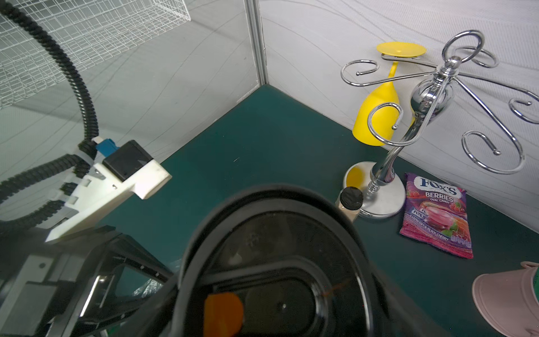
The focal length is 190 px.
The distance from the camera to the black lid near column 351, row 197 comes out to 37 centimeters.
